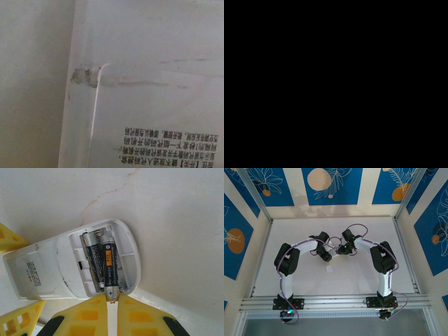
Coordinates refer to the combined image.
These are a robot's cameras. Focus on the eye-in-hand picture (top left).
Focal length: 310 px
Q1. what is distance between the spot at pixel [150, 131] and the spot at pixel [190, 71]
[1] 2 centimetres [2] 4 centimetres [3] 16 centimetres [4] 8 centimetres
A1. [1]

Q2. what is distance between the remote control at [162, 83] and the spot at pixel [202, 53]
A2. 1 centimetre

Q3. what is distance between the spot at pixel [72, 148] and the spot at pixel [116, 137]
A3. 1 centimetre

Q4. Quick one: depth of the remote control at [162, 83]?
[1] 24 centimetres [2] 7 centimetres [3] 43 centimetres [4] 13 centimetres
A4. [2]

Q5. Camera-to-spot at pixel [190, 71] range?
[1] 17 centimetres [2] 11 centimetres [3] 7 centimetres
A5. [3]

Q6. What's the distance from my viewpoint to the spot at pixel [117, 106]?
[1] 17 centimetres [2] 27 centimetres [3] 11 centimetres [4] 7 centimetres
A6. [4]

